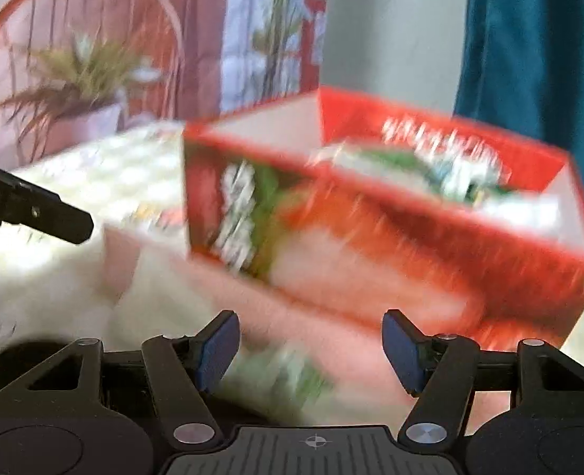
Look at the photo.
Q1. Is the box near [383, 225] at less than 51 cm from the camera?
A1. yep

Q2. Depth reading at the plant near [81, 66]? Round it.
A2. 53 cm

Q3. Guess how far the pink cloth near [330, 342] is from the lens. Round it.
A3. 25 cm

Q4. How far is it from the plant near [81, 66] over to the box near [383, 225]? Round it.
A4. 57 cm

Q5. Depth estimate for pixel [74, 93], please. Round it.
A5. 54 cm

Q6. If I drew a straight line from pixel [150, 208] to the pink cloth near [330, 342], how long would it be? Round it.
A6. 28 cm

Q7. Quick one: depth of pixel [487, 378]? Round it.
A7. 8 cm

